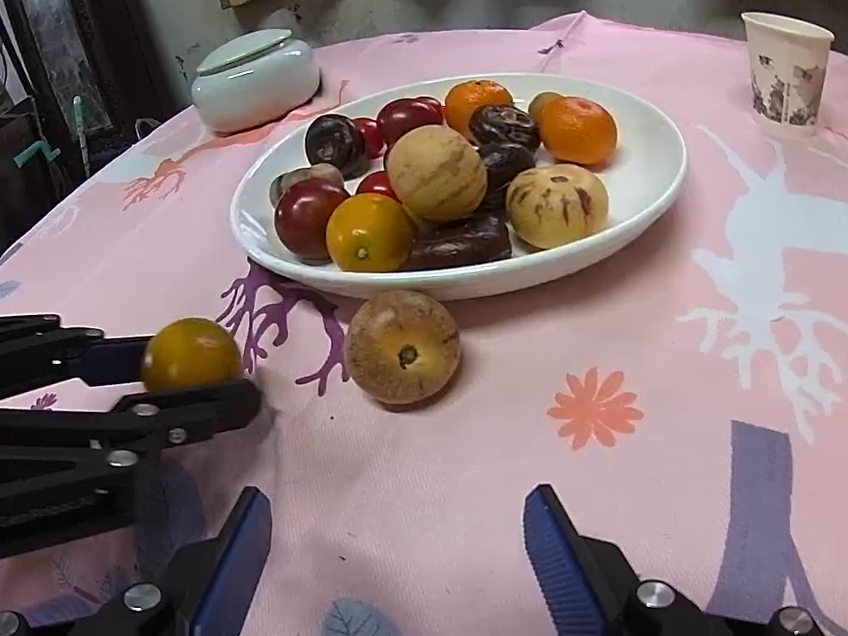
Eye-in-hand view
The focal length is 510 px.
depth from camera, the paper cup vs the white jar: closer
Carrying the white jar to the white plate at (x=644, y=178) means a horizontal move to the right in the frame.
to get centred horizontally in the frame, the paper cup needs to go left.
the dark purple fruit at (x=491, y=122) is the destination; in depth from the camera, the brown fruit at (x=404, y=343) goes farther
